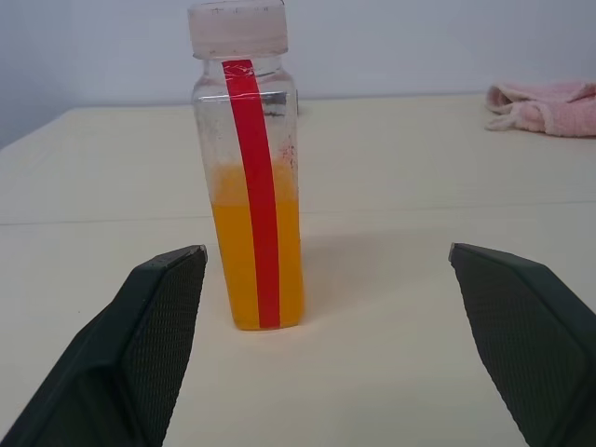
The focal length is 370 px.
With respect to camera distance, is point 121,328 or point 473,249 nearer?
point 121,328

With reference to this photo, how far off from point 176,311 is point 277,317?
0.403 feet

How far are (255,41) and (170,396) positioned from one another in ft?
0.384

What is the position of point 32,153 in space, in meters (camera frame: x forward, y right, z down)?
(0.450, -0.337, -0.090)

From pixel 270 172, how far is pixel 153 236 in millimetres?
164

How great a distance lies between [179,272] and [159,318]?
0.014 meters

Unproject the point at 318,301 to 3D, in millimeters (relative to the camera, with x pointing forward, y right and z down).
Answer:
(217, 11, 46)

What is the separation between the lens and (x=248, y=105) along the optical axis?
14.2 centimetres

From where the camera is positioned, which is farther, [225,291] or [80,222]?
[80,222]

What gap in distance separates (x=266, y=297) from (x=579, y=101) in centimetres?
49.9

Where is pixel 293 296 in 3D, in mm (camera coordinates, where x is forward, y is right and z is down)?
(193, -4, 38)

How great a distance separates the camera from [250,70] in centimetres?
13.7

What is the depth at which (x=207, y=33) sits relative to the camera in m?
0.129

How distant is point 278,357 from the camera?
0.607 feet

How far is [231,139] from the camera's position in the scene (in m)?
0.148

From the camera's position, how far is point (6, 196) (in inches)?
13.92

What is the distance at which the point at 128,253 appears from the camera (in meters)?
0.263

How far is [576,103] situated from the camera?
45.2 centimetres

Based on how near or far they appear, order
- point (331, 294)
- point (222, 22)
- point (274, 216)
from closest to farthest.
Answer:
point (222, 22), point (274, 216), point (331, 294)

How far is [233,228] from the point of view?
167mm

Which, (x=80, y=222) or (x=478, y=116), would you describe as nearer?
(x=80, y=222)

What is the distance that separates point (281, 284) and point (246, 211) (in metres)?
0.045

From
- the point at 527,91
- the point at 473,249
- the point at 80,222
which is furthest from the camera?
the point at 527,91
